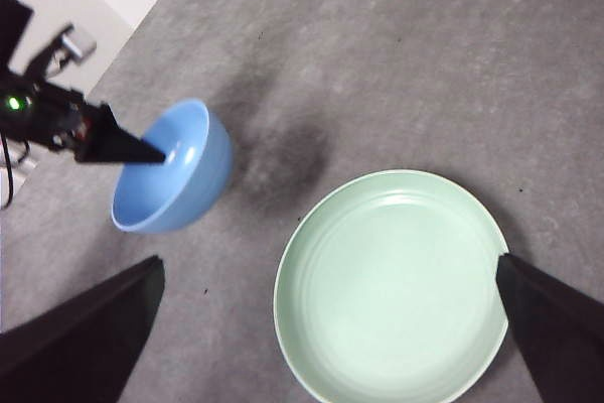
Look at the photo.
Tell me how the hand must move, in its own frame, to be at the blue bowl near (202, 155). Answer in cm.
left by 10.4, down by 5.9 and forward by 24.2
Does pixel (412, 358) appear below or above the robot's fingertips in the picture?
Below
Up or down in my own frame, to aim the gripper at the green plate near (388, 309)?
down
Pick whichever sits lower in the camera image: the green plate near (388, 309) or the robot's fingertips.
The green plate near (388, 309)
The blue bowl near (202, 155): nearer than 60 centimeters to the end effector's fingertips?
Yes
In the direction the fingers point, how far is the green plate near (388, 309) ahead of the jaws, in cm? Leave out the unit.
20.0
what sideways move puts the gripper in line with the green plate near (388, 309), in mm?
right by 47
